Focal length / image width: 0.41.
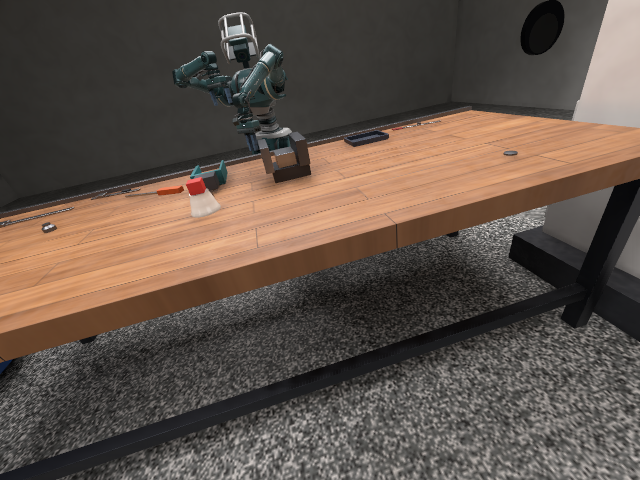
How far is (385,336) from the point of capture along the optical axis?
4.768 ft

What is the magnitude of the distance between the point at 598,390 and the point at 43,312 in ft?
6.06

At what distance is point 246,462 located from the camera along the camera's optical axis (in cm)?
107.3

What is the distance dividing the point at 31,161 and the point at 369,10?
7.76 meters

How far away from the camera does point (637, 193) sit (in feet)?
3.13

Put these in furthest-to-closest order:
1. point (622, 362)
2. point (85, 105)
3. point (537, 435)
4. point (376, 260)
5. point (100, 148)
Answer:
point (100, 148) → point (85, 105) → point (376, 260) → point (622, 362) → point (537, 435)

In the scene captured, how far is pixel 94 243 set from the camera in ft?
3.14

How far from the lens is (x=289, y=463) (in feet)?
3.43

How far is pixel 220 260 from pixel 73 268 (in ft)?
1.60

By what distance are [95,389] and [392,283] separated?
69.94 inches

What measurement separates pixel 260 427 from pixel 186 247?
0.87 metres

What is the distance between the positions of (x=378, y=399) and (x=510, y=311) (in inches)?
26.68

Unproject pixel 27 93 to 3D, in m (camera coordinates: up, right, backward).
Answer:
(2.770, -5.531, -5.211)

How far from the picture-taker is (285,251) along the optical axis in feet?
2.31

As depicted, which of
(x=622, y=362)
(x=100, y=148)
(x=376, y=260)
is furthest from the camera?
(x=100, y=148)

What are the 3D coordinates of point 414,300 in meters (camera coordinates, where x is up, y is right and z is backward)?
(-0.358, 0.559, -1.631)

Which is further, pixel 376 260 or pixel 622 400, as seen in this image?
pixel 376 260

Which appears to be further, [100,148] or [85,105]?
[100,148]

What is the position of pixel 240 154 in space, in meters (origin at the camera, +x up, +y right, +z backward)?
(1.857, -1.726, -5.984)

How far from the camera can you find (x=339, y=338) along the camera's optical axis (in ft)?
4.89

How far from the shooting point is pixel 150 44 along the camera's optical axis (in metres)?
5.29

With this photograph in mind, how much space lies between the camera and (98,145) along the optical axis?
5.86m
